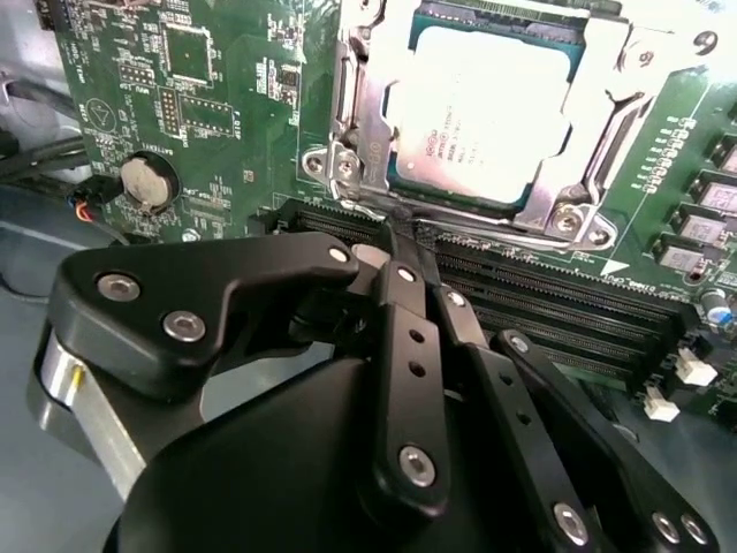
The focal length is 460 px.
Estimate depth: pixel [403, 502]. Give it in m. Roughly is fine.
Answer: Approx. 0.06 meters.
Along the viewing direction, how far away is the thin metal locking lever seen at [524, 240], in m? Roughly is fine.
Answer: Approx. 0.15 meters.
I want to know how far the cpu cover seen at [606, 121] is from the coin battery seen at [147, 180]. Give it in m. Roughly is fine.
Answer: Approx. 0.15 meters.
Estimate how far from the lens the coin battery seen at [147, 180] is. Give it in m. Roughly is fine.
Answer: Approx. 0.17 meters.
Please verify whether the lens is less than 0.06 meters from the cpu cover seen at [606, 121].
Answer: No.
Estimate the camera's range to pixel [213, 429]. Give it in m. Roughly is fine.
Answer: Approx. 0.06 meters.
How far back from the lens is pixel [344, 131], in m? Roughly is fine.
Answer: Approx. 0.14 meters.
